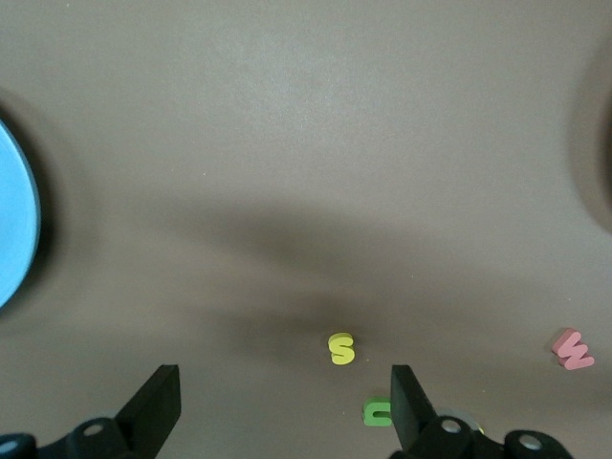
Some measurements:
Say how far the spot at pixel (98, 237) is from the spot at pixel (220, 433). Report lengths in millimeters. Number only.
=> 194
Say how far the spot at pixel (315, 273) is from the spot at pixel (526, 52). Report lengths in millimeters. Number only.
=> 223
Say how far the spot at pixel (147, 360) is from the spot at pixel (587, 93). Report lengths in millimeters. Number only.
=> 398
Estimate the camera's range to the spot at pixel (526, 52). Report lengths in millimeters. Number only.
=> 264
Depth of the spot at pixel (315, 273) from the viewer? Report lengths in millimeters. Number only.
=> 292
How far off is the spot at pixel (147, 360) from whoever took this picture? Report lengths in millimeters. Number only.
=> 303
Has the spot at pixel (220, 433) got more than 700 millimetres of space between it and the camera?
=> no
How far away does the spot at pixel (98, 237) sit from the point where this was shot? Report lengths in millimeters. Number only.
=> 280
